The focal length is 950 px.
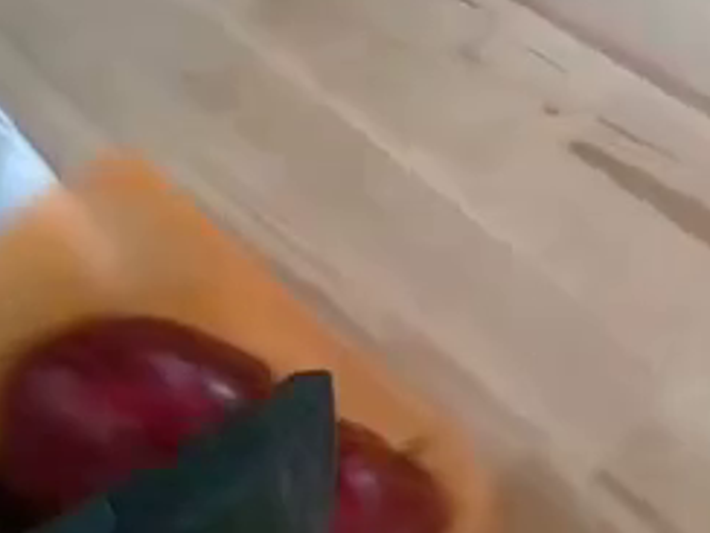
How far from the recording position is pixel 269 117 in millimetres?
412

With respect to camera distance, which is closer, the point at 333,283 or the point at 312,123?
the point at 333,283

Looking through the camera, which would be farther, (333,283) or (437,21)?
(437,21)

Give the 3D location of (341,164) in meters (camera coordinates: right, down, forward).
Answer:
(-0.004, -0.041, 0.388)

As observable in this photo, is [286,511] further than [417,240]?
No

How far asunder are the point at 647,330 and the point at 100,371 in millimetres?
175

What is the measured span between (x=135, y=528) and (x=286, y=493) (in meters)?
0.019

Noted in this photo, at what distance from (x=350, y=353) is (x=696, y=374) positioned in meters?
0.115

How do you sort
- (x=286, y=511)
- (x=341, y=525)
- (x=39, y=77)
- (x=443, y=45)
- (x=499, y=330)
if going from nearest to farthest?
(x=286, y=511) → (x=341, y=525) → (x=499, y=330) → (x=443, y=45) → (x=39, y=77)

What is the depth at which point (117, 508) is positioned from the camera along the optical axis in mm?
76

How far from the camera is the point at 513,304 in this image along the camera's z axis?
335mm

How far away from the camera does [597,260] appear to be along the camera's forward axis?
13.08 inches

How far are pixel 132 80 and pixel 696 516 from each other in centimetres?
30.9

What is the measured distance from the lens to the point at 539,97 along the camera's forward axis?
1.223 ft

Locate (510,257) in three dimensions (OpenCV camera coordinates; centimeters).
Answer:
(5.8, -0.3, 34.4)

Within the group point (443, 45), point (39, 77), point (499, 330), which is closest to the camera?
point (499, 330)

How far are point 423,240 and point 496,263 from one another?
31 mm

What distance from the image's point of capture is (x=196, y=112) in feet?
1.399

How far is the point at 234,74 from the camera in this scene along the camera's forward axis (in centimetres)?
43.0

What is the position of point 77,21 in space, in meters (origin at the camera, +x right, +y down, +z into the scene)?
(-0.129, -0.117, 0.478)

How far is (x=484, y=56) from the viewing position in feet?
1.283

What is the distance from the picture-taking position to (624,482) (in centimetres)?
29.4

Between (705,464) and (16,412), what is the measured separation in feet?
0.691
